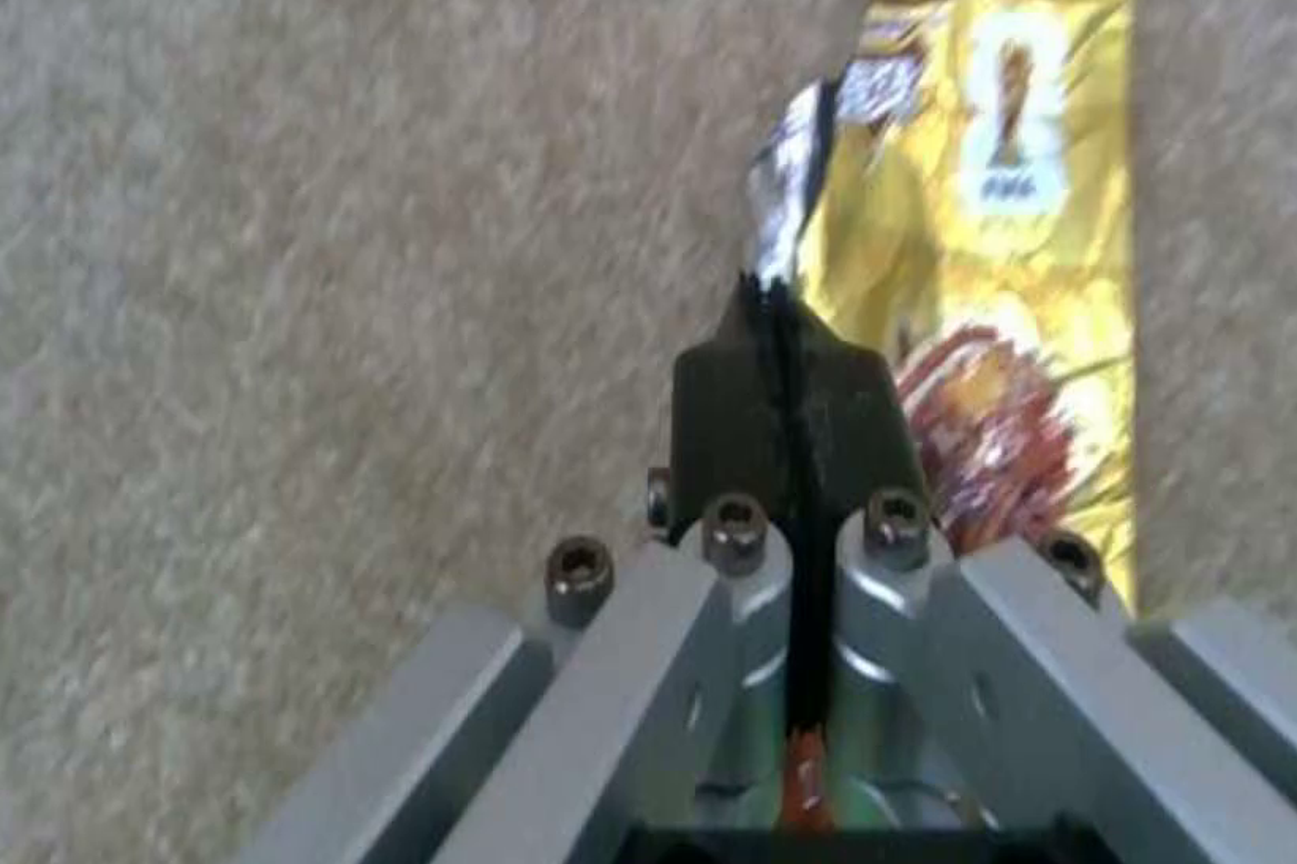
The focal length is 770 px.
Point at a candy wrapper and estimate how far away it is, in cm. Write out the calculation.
Position in the image: (945, 191)
Endpoints: (754, 258), (1130, 256)
Size in the image = √((1130 - 754)² + (258 - 256)²) = 376 px
Physical size ≈ 6.9 cm
Depth = focal length × physical size / size in the image = 770 × 6.9 / 376 = 14.1 cm
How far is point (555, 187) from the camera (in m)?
0.16
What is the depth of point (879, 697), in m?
0.10
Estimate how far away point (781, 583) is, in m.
0.09
